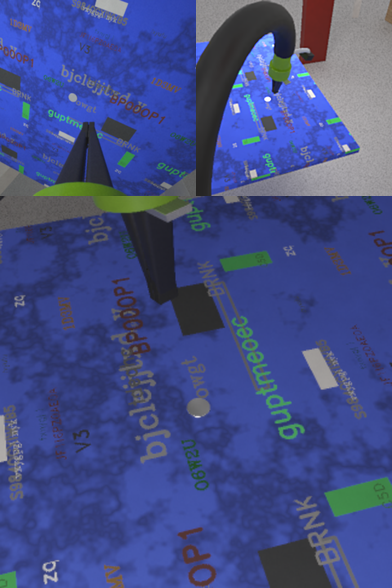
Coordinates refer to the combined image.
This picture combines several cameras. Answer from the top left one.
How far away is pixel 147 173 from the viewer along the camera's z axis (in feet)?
0.916

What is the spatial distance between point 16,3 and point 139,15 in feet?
0.759

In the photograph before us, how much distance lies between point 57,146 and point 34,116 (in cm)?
11.7

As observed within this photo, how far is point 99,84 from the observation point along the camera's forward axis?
218 millimetres

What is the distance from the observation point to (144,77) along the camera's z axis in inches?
7.71

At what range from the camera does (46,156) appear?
1.140 ft

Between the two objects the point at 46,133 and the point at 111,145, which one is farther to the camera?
the point at 46,133

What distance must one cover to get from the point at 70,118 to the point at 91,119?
0.057m

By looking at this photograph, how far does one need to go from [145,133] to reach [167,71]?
13.9cm

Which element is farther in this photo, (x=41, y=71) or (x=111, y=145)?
(x=111, y=145)

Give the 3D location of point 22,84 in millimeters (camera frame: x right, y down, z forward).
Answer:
(-196, -34, 259)

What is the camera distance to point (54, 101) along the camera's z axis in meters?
0.257

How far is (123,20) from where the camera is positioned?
171 millimetres

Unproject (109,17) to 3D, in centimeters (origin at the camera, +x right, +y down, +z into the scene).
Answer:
(1.8, -13.5, 17.3)

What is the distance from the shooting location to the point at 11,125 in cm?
32.7

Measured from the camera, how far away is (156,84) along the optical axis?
0.196m

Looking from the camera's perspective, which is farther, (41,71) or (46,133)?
(46,133)

